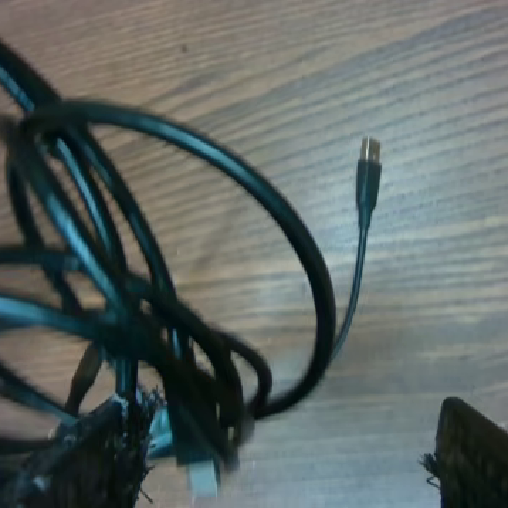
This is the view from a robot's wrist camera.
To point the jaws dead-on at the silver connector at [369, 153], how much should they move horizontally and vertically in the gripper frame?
40 millimeters to the right and 11 millimeters up to line up with the silver connector at [369, 153].
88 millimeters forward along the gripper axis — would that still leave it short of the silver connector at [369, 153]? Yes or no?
Yes
